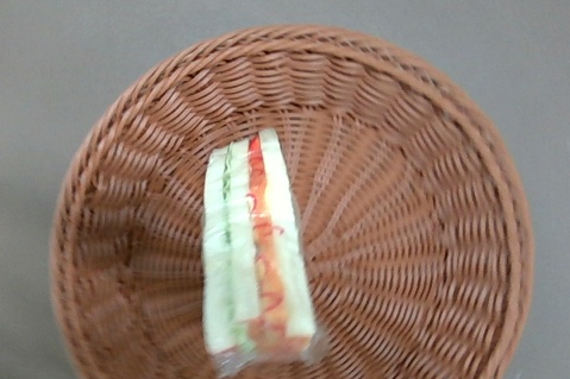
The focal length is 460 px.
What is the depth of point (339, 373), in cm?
33.2
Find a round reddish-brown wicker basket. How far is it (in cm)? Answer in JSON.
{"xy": [415, 166], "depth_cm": 30.8}
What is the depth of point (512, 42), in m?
0.306
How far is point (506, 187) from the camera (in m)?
0.267
